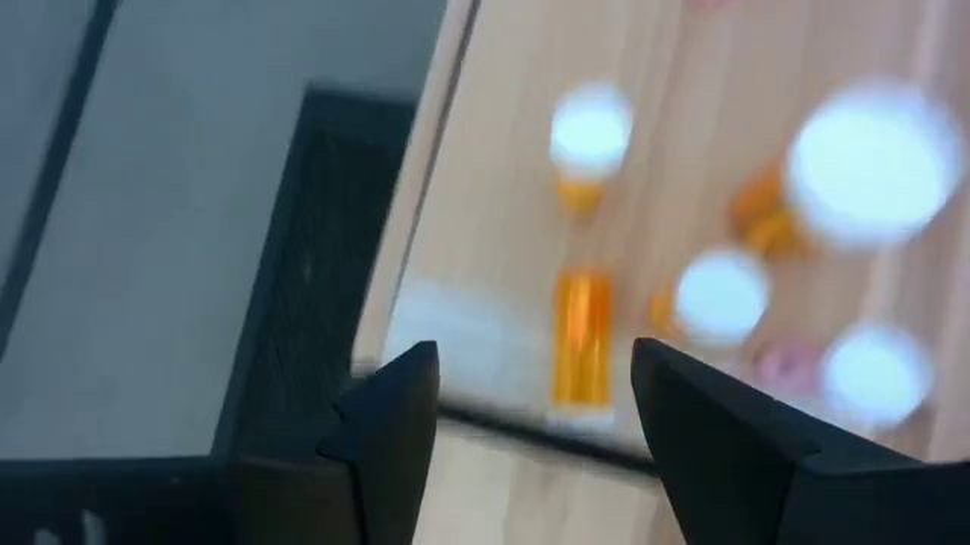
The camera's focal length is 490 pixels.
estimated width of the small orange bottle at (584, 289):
0.9in.
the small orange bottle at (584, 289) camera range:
8.3in.
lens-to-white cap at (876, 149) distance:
5.9in.
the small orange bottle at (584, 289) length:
2.4in.
